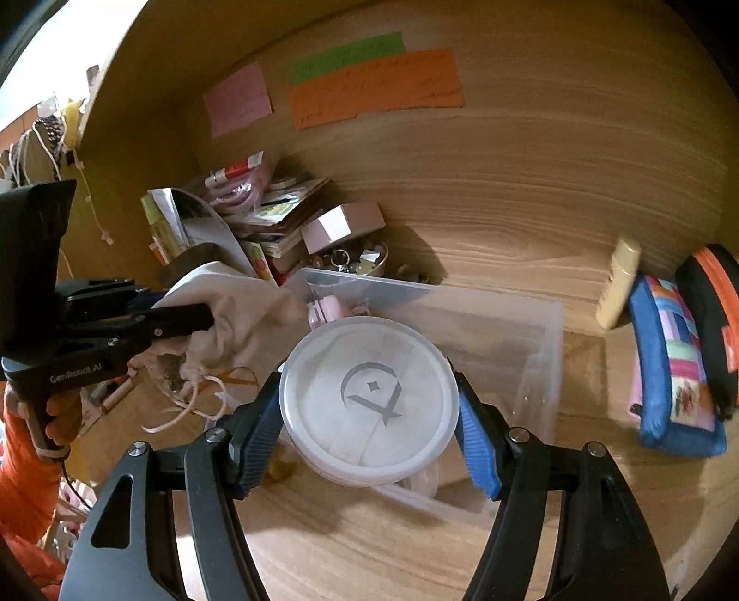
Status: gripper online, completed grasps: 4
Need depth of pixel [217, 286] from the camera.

Approximately 15.3 centimeters

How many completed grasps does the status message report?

4 grasps

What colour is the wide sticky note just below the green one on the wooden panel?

Orange

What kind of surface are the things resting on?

They are resting on a light brown wooden surface with a wooden panel behind it.

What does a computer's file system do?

It organises how files are stored, named and found on a storage device.

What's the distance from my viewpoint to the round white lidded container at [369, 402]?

Approximately 9.2 centimeters

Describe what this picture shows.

A gripper holds a round white lidded container in front of a clear plastic bin on a cluttered wooden desk, while another hand-held gripper on the left holds a pale cloth bag.

